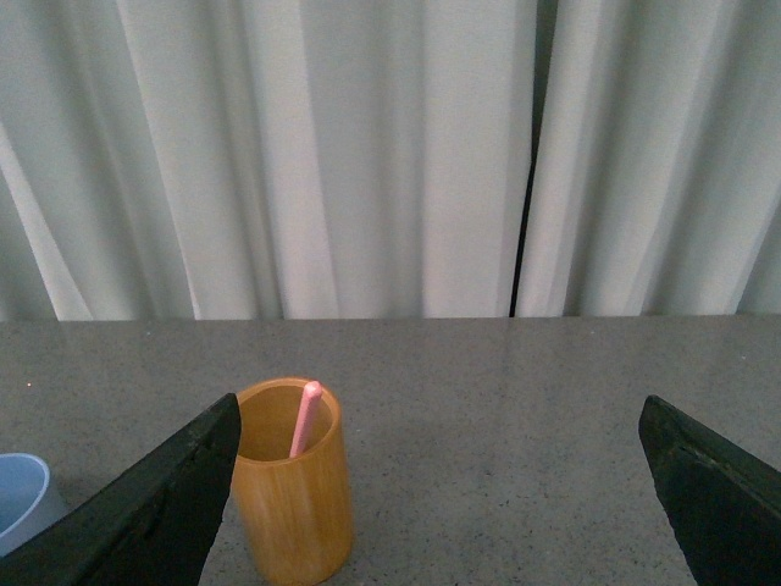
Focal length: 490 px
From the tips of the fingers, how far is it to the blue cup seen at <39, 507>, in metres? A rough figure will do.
Around 0.31 metres to the blue cup seen at <39, 507>.
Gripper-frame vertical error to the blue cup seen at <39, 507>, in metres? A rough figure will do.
In the tool frame, the vertical correction needed to align with the blue cup seen at <39, 507> is 0.18 metres down.
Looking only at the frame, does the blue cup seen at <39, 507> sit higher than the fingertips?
No.
